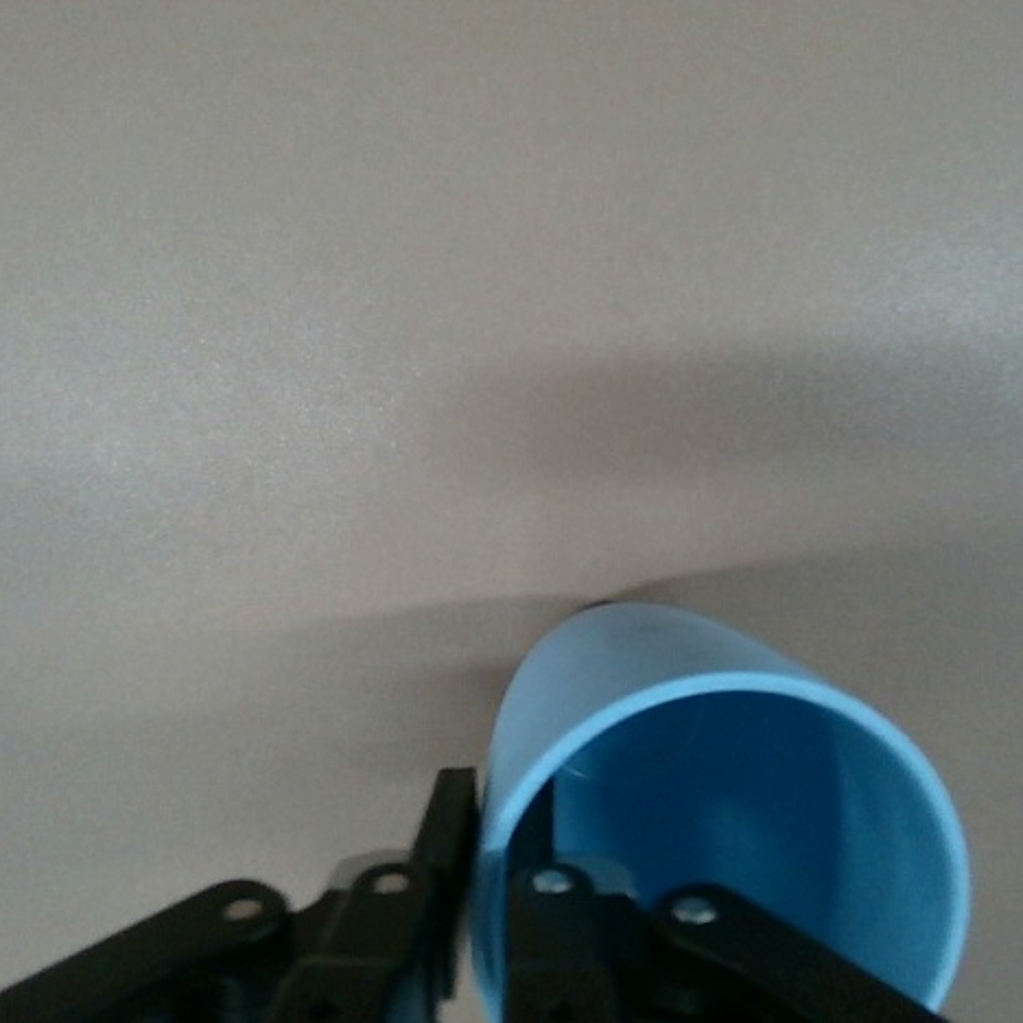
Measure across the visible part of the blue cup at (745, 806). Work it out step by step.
True size ≈ 7.3 cm
Endpoints: (483, 821), (948, 795)
Size in pixels = √((948 − 483)² + (821 − 795)²) = 466 px
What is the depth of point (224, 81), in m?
0.199
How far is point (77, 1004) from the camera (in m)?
0.092
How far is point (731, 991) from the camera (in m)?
0.098
